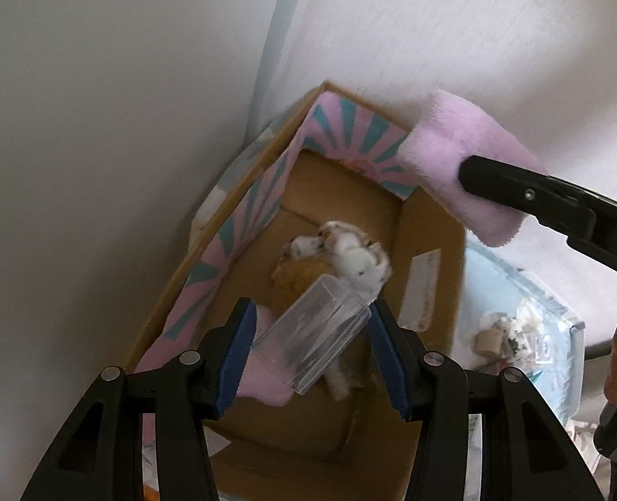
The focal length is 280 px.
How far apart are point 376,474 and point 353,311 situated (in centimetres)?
13.6

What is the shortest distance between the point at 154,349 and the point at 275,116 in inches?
10.48

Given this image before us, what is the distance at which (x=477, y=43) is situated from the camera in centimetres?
15.5

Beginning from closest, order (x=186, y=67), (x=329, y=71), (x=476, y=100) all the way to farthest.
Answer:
(x=186, y=67) → (x=476, y=100) → (x=329, y=71)

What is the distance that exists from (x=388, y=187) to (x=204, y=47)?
0.866ft

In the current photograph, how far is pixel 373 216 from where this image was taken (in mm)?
319

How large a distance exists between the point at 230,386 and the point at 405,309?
0.19m

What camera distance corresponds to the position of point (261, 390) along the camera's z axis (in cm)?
19.0

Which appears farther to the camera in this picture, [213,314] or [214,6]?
[213,314]

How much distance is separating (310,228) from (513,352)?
12.48 inches

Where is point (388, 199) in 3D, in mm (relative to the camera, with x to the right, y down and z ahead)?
(99, -62, 333)

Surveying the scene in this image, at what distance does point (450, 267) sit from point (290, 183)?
188mm

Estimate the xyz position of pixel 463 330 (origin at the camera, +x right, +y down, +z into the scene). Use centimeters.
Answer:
(19.7, 10.4, 30.8)

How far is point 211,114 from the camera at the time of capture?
0.563 feet

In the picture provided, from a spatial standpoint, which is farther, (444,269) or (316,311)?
(444,269)

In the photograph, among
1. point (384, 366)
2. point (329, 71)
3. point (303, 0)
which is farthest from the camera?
point (329, 71)

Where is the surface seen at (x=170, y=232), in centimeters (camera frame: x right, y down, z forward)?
(-11.3, -1.4, 21.2)

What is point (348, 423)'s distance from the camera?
222 millimetres

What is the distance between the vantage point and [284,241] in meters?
0.28

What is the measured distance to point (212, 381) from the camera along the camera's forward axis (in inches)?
2.86

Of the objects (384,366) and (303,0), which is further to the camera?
(303,0)

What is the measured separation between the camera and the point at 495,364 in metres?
0.29

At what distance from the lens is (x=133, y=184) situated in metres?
0.13
